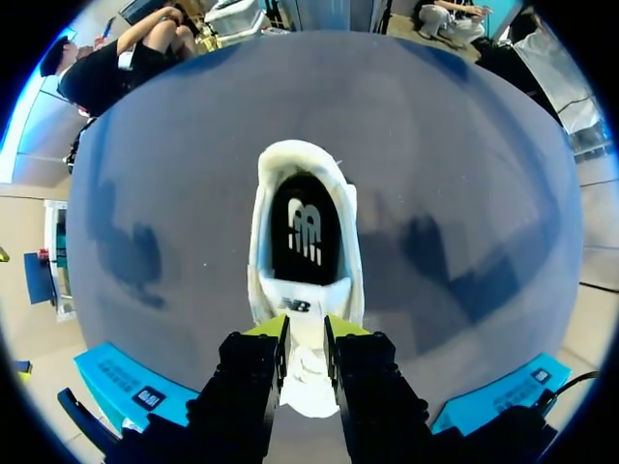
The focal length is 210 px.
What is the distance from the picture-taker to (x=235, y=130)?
232mm

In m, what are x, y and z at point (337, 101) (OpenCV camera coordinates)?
(0.037, -0.173, 0.218)

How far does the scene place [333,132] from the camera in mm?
219

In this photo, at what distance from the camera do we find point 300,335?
0.407ft

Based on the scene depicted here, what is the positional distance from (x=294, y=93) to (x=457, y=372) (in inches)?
18.87

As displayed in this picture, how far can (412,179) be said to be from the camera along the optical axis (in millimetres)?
210

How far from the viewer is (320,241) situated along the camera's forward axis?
0.181 meters

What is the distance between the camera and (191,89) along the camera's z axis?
9.49 inches

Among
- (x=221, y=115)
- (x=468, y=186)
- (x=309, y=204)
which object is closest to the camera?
(x=309, y=204)

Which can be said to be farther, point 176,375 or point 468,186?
point 176,375

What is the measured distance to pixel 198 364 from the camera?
0.242 metres

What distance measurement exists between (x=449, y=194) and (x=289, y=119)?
219mm

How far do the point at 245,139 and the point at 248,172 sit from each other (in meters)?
0.047

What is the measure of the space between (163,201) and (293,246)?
0.216 meters

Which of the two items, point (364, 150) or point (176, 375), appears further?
point (176, 375)

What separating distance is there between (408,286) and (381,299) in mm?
35

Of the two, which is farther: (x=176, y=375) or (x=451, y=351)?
(x=176, y=375)

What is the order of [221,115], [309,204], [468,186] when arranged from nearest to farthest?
[309,204] → [468,186] → [221,115]

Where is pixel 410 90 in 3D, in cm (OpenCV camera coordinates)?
(14.5, -20.7, 20.7)

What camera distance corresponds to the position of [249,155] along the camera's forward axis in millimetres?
230

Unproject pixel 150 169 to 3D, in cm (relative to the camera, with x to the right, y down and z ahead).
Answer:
(-25.7, -10.9, 24.8)

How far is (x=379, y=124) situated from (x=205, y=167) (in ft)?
0.753

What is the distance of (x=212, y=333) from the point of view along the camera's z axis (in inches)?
9.35
